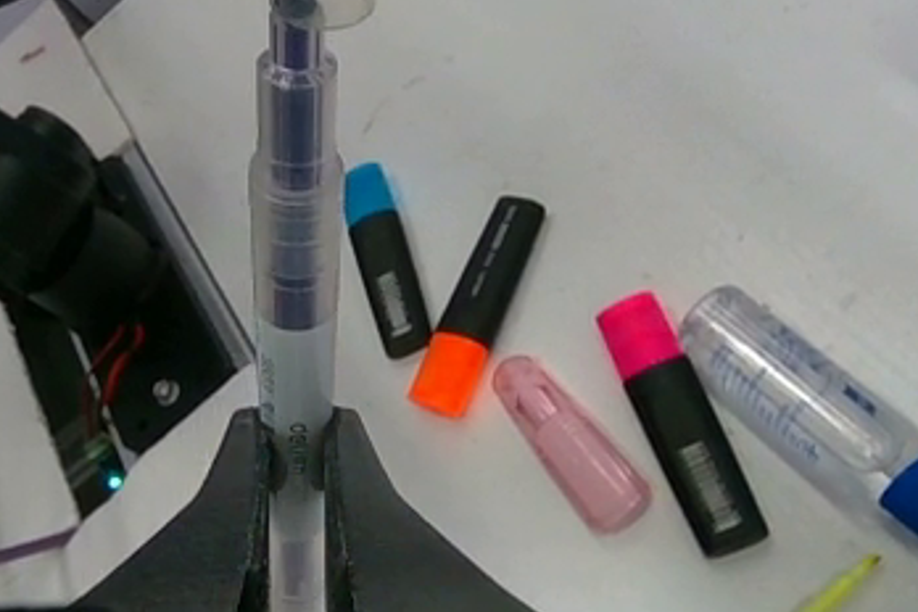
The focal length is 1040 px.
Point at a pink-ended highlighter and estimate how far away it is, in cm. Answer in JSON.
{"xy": [681, 418], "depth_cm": 38.4}
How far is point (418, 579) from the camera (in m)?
0.087
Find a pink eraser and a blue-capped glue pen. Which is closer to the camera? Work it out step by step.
Pink eraser: at (571, 441), depth ≈ 40.4 cm
Blue-capped glue pen: at (821, 423), depth ≈ 34.7 cm
Compare the depths: 34.7 < 40.4
Answer: blue-capped glue pen
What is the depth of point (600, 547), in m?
0.394
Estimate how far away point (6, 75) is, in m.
0.756
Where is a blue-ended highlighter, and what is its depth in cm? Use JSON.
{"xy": [378, 251], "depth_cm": 49.4}
